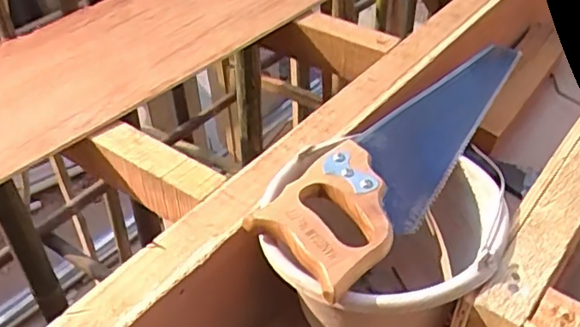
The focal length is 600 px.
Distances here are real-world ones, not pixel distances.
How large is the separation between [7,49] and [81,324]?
572mm

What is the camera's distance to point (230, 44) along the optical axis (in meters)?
0.931

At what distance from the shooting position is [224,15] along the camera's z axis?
103.8 centimetres

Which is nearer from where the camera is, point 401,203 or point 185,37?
point 401,203

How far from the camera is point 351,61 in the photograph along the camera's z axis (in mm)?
973

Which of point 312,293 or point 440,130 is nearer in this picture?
point 312,293

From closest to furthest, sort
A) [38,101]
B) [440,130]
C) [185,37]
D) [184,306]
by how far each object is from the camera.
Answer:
[184,306] < [440,130] < [38,101] < [185,37]

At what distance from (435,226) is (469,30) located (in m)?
0.378

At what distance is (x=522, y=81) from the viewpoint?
3.492 ft

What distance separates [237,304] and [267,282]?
0.152ft

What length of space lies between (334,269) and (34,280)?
51.72 inches

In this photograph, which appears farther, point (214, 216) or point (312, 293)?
point (214, 216)

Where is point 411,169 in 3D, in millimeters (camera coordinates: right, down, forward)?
(134, 7, 661)

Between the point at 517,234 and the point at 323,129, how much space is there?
275 millimetres

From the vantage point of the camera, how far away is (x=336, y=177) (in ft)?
2.063

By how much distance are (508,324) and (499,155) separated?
0.480 metres

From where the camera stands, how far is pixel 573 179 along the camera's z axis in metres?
0.658

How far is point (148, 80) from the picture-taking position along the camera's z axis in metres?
0.855

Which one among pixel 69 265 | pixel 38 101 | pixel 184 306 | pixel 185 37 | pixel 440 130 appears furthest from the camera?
pixel 69 265

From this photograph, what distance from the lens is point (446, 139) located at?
700 mm

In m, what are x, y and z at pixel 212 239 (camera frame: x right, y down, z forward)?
(-0.079, 0.077, 0.611)

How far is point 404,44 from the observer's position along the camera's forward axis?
2.985 ft

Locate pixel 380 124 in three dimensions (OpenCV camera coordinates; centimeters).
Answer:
(11.2, -4.8, 74.3)
